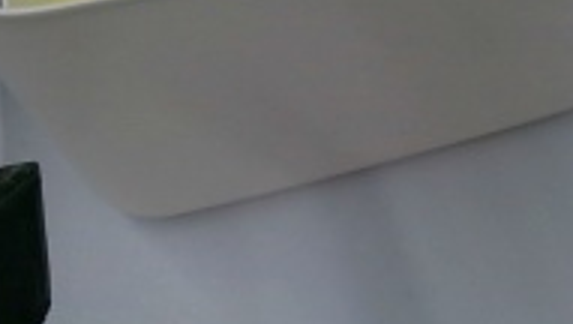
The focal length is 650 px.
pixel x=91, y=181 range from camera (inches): 9.8
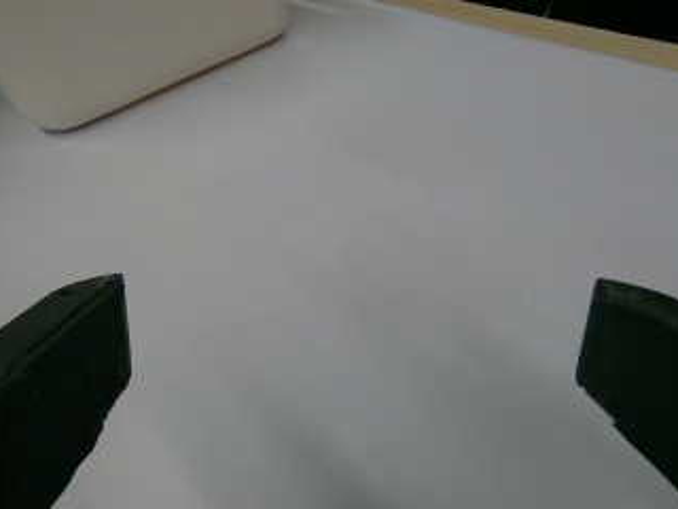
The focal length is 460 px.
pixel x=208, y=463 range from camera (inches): 6.4
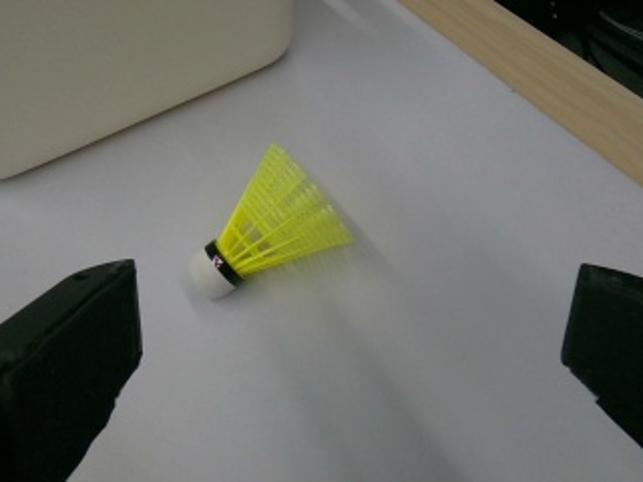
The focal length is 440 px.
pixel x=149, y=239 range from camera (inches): 9.8
